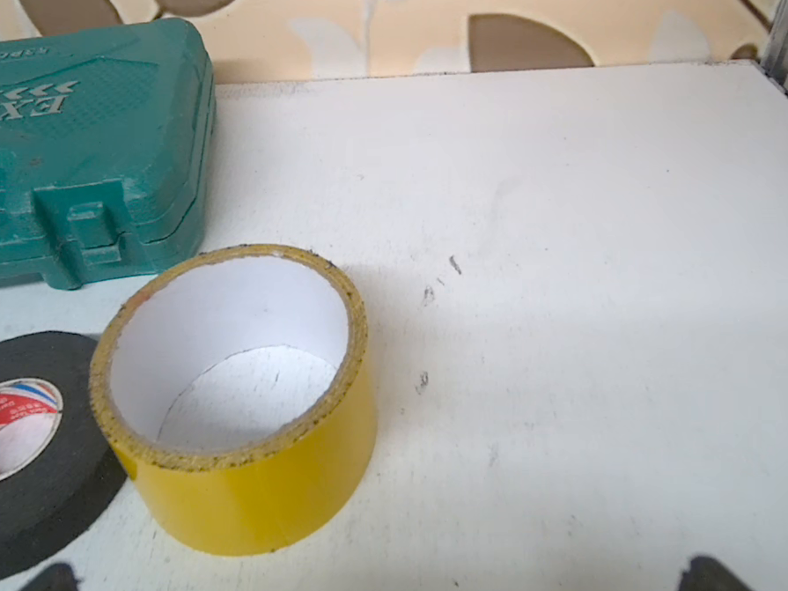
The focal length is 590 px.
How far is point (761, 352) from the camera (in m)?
0.250
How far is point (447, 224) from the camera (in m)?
0.322
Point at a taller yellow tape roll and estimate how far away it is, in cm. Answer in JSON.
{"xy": [239, 501], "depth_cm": 17.7}
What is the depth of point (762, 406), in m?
0.230
